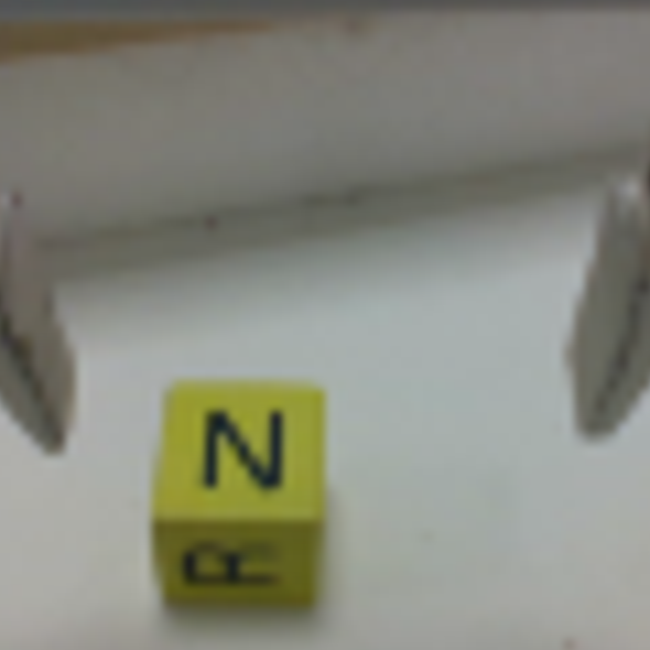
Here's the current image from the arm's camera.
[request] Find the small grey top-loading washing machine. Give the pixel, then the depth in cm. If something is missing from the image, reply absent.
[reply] absent
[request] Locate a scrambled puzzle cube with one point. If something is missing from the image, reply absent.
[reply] absent
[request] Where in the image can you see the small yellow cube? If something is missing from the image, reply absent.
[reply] <243, 492>
